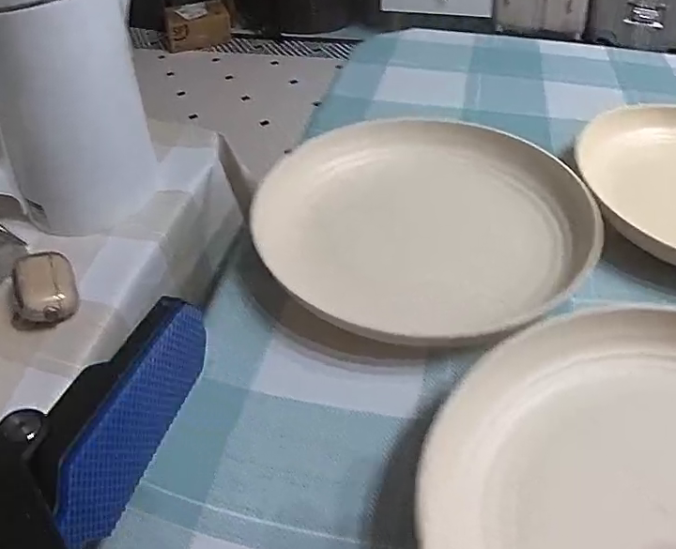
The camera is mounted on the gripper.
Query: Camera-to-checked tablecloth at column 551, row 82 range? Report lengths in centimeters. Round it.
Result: About 48 centimeters.
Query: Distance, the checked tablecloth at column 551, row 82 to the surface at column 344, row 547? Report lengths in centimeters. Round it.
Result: About 43 centimeters.
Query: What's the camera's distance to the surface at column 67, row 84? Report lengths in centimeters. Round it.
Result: About 48 centimeters.
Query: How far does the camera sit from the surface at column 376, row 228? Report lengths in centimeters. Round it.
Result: About 37 centimeters.
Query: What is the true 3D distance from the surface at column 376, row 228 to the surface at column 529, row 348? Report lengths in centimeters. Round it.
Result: About 14 centimeters.
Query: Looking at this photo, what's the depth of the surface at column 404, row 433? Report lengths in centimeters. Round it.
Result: About 27 centimeters.
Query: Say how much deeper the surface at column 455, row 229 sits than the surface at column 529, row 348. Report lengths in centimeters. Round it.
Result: About 9 centimeters.
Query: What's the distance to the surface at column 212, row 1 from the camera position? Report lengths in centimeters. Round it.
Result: About 197 centimeters.
